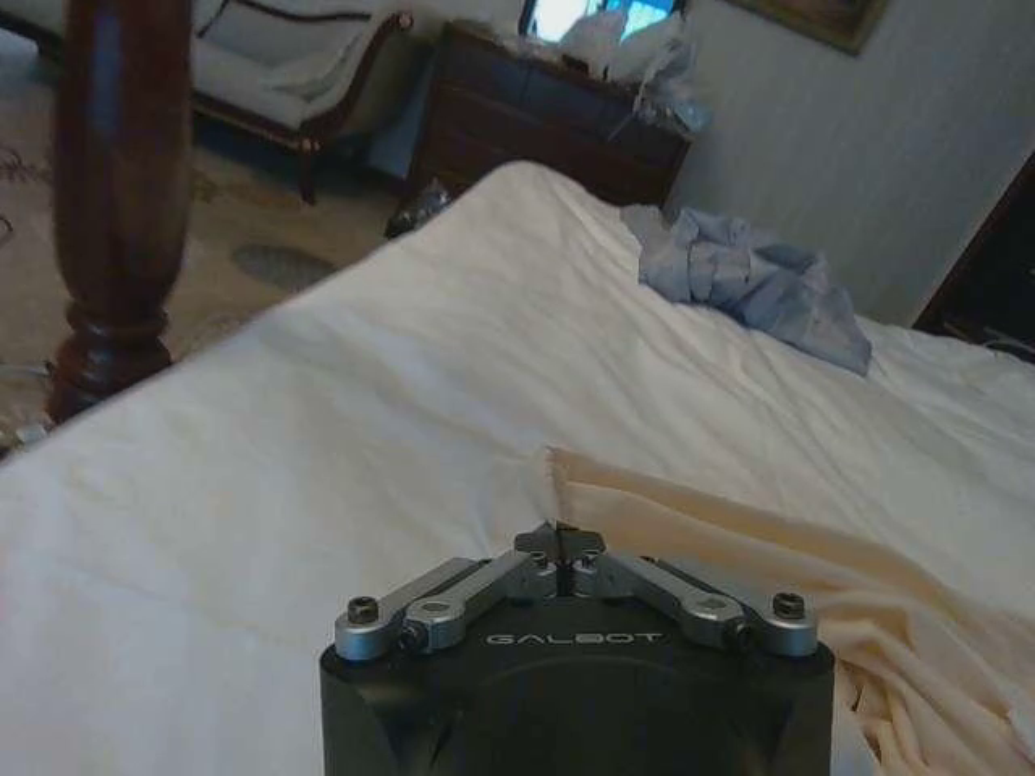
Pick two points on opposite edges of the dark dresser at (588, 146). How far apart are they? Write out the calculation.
Actual size ≈ 113.7 cm
Opposite edges: (428, 107), (678, 168)
Apparent size = √((678 - 428)² + (168 - 107)²) = 257 px
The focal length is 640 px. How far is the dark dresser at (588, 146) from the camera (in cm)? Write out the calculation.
Distance from the camera = focal length × actual size / apparent size = 640 × 113.7 / 257 = 283.1 cm
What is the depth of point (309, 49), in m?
3.120
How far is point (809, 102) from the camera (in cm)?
308.2
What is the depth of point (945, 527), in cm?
58.8
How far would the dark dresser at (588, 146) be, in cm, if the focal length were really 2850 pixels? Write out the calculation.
Distance from the camera = focal length × actual size / apparent size = 2850 × 113.7 / 257 = 1260.9 cm
